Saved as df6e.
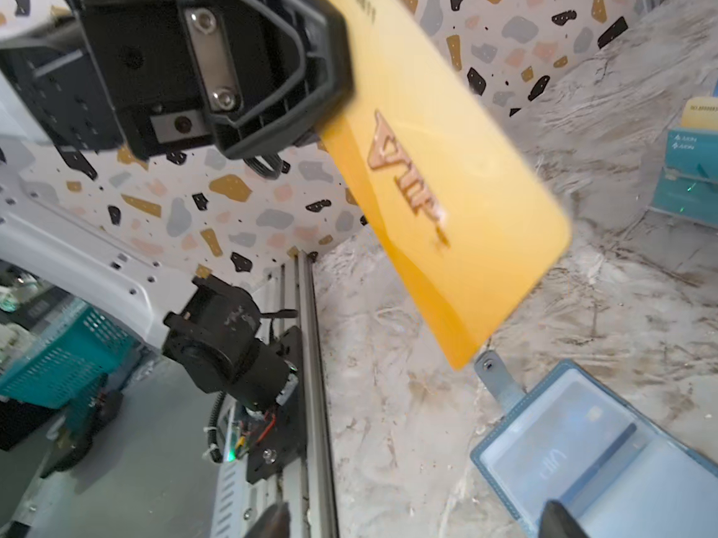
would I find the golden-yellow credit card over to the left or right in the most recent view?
Right.
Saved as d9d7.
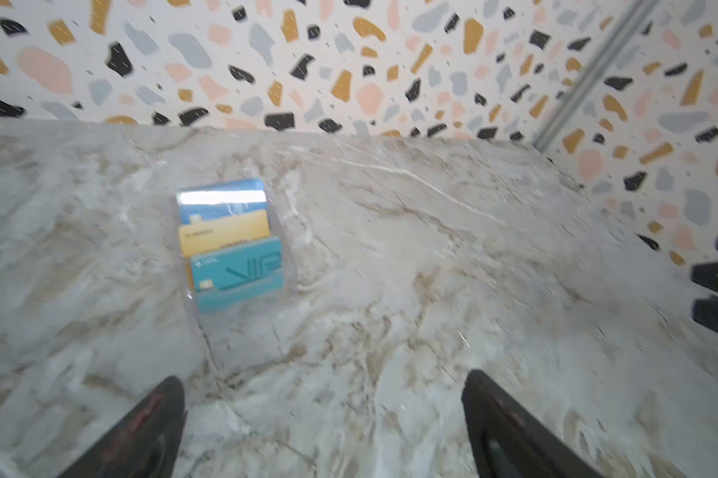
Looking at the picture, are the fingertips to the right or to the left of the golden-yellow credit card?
Right.
